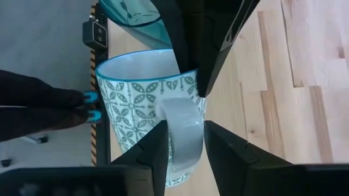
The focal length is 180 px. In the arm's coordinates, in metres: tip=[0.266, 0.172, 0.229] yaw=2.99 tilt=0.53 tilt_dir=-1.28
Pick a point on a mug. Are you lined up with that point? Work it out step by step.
Mug: at (150, 103)
Where the gripper would land: (191, 128)
Offset right in the picture: about -0.027 m
Offset up in the picture: about 0.016 m
Picture right, in the arm's axes = (cos(yaw), sin(yaw)) = (cos(2.99), sin(2.99)) = (-0.989, 0.151)
Picture up, in the arm's axes = (-sin(yaw), cos(yaw)) = (-0.151, -0.989)
Move = offset right * picture right + offset up * picture up = -0.027 * (-0.989, 0.151) + 0.016 * (-0.151, -0.989) = (0.024, -0.020) m
Goal = tip + move = (0.266, 0.172) + (0.024, -0.020) = (0.290, 0.152) m
Distance to move = sqrt(0.024^2 + (-0.020)^2) = 0.031 m
Lined up (within 0.02 m)? 0.031 >= 0.02, so no
